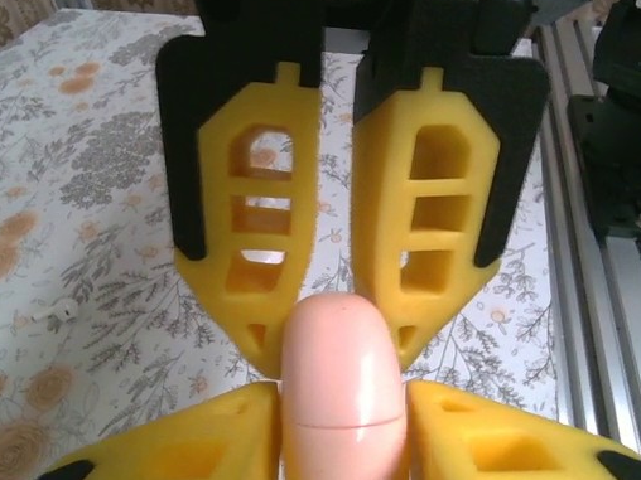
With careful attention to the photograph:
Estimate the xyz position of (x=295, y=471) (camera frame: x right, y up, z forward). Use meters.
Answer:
(-0.004, -0.034, 0.073)

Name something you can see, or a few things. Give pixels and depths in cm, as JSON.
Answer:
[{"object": "flowered table", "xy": [3, 173], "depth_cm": 48.0}]

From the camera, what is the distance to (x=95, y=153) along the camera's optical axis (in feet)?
1.624

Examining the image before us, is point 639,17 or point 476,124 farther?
point 639,17

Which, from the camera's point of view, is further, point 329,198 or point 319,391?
point 329,198

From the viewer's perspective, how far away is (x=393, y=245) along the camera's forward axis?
91 mm

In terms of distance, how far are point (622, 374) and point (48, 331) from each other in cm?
38.4

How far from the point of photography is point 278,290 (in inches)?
3.70

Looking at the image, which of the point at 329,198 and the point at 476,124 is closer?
the point at 476,124

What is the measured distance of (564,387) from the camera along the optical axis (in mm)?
300

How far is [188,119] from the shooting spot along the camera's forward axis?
7.8 cm

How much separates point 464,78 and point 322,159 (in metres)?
0.393

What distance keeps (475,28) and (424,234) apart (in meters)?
0.037

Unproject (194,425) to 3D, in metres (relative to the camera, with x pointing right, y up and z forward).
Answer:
(-0.018, -0.027, 0.073)

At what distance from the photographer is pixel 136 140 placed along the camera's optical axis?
50.5cm

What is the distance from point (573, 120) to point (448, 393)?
47.9 cm

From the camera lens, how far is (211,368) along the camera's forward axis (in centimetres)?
32.4

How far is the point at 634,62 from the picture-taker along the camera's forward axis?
0.344 meters
